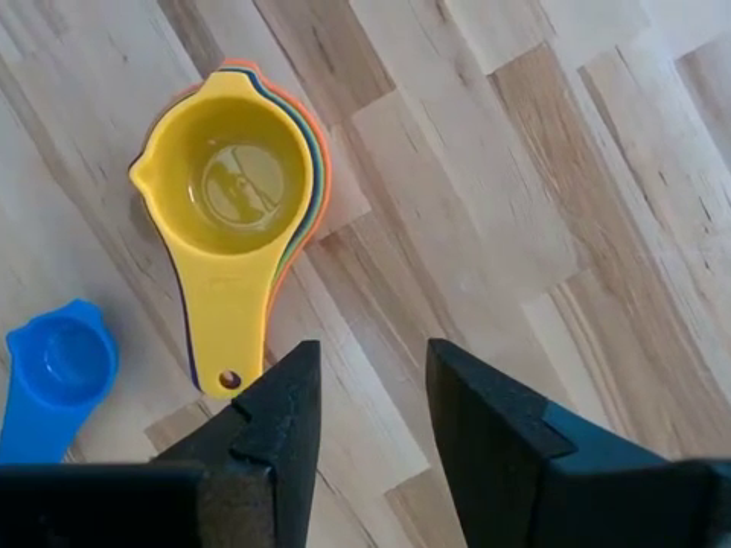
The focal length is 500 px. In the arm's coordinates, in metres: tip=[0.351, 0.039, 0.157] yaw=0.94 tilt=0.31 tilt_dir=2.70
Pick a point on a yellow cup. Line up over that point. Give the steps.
Yellow cup: pixel (229, 181)
Going straight down, the gripper lands at: (368, 290)
Gap right in the picture ≈ -0.070 m
Gap up in the picture ≈ 0.057 m
Picture right, in the arm's axes = (cos(yaw), sin(yaw)) = (cos(0.94), sin(0.94)) = (0.590, 0.808)
Picture up, in the arm's axes = (-sin(yaw), cos(yaw)) = (-0.808, 0.590)
Move = gap right × picture right + gap up × picture up = -0.070 × (0.590, 0.808) + 0.057 × (-0.808, 0.590) = (-0.087, -0.023) m
Goal = tip + move = (0.351, 0.039) + (-0.087, -0.023) = (0.264, 0.016) m
Distance to move = √((-0.087)² + (-0.023)²) = 0.090 m
Lined up before the move (within 0.02 m)? 0.090 ≥ 0.02, so no
